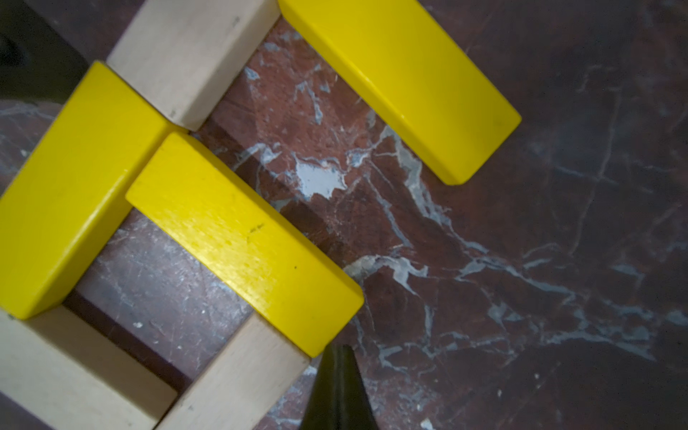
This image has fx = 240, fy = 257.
Question: In this image, is point (455, 35) over 5 cm away from the camera?
(A) No
(B) Yes
Answer: B

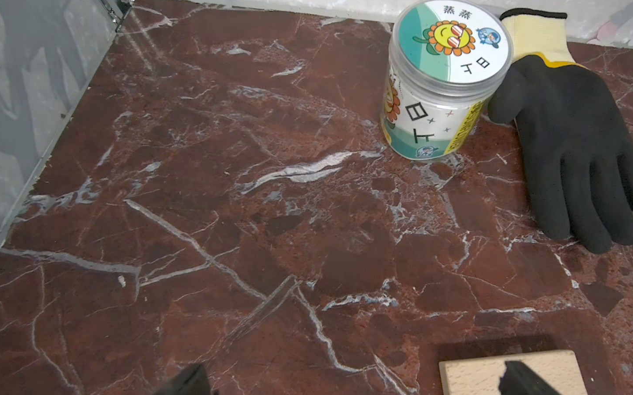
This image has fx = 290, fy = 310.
Question: In this image, is point (237, 1) over 20 cm away from the camera?
(A) No
(B) Yes
Answer: B

